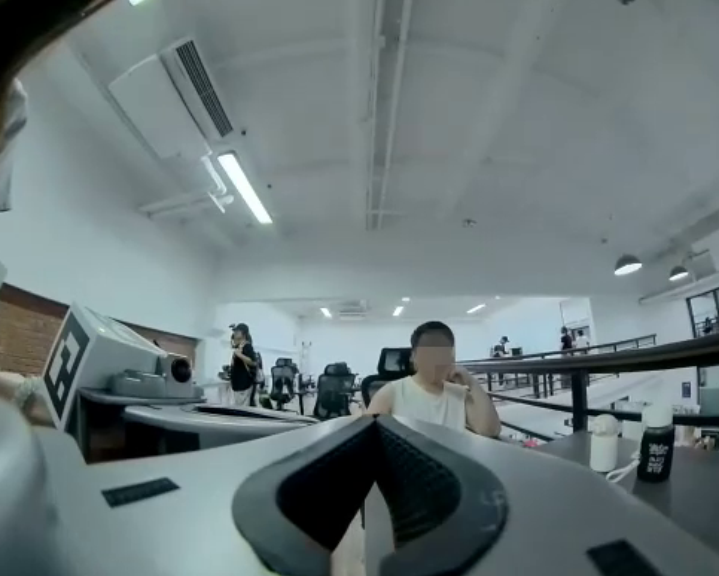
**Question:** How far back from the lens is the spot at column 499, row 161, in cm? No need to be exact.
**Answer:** 252 cm.

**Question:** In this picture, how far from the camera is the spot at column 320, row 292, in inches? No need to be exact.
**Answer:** Depth: 150 in.

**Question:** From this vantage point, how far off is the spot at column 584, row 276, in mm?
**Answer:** About 3435 mm from the camera.

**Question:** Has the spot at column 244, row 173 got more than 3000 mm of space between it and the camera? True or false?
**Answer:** False

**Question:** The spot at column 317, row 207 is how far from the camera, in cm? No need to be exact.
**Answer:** It's about 353 cm away.

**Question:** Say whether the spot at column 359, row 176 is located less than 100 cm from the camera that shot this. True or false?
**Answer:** False

